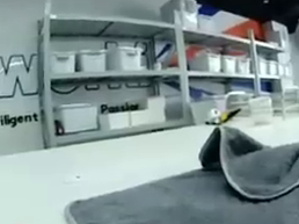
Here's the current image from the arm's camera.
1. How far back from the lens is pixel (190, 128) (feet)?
4.1 ft
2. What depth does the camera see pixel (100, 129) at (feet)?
8.2 ft
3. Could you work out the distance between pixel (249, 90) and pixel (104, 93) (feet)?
8.9 ft
